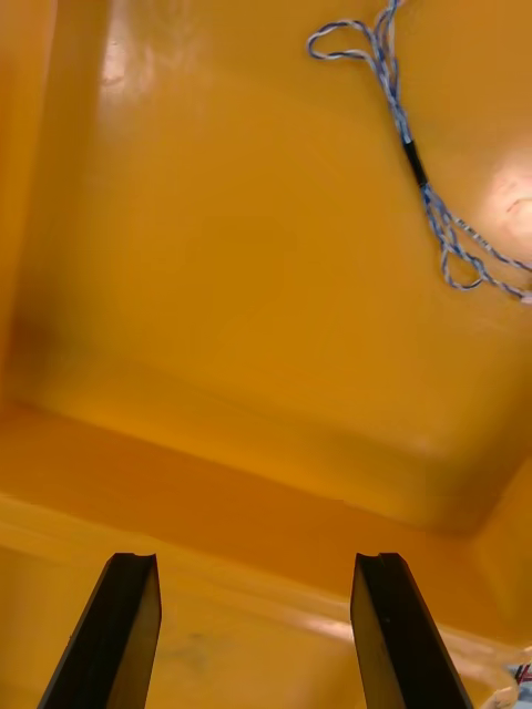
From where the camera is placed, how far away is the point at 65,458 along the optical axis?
0.228 meters

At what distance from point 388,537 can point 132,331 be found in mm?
190

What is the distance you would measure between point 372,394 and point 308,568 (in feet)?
0.315

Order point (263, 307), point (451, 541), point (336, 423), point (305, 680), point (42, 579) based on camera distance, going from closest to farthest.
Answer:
point (263, 307) → point (336, 423) → point (451, 541) → point (42, 579) → point (305, 680)

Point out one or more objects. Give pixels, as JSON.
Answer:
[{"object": "blue-white cable", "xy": [428, 184]}]

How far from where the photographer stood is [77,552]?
0.206 metres

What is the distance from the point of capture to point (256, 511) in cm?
24.1

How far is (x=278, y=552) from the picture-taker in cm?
22.1

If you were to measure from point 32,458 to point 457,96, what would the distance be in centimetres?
26.2

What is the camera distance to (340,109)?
0.192 metres

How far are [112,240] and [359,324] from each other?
132 mm

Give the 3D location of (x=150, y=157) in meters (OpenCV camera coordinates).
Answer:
(-0.049, -0.091, 0.202)

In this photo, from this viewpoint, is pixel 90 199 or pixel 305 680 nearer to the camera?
pixel 90 199

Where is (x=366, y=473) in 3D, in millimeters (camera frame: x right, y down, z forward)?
(65, 71, 260)

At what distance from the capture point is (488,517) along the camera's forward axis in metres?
0.267

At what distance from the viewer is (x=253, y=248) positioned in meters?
0.215

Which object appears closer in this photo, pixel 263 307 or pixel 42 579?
pixel 263 307

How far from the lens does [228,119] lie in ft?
0.639
